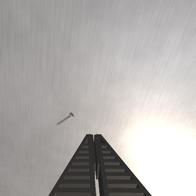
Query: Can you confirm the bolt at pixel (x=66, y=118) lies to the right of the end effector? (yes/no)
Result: no
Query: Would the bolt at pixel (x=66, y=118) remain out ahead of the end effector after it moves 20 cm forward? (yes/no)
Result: no
